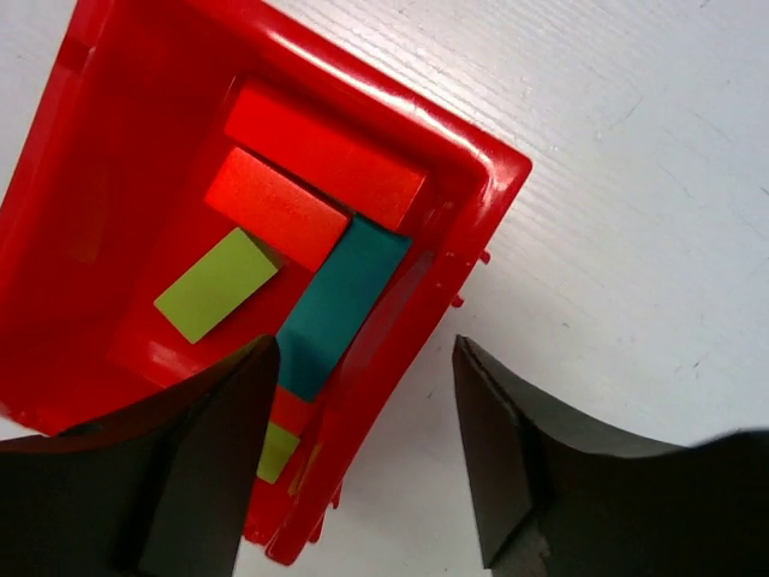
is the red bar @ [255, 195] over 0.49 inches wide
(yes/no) Yes.
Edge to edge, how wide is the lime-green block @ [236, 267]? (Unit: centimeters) 2.4 centimeters.
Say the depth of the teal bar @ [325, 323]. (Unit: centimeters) 17.6 centimeters.
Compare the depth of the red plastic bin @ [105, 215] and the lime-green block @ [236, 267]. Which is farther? The lime-green block.
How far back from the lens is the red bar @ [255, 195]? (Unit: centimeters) 17.2 centimeters.
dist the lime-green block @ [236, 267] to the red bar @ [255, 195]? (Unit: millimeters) 34 millimeters.
